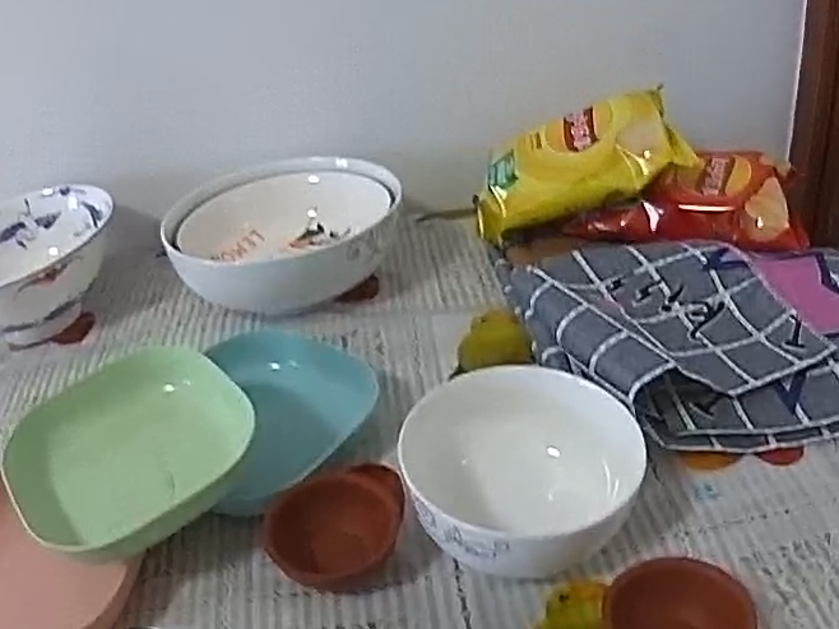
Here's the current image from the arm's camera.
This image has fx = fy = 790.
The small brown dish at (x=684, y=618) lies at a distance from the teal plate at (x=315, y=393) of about 27.5 cm.
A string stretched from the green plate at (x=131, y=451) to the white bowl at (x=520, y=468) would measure 22.6 cm.
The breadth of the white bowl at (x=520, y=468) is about 11.9 cm.
